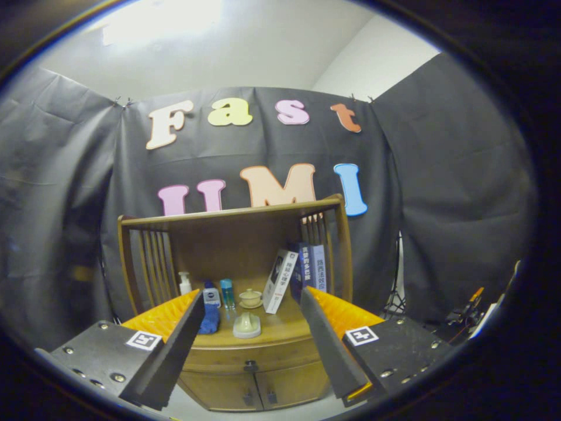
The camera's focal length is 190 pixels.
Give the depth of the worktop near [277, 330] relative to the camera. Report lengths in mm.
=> 434 mm
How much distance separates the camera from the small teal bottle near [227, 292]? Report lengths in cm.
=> 59.1 cm
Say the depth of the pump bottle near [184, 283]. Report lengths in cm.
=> 58.1 cm
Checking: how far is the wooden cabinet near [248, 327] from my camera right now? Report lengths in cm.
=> 40.1 cm
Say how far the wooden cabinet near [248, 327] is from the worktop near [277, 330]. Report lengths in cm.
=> 8.9 cm
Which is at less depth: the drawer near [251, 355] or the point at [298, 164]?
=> the drawer near [251, 355]
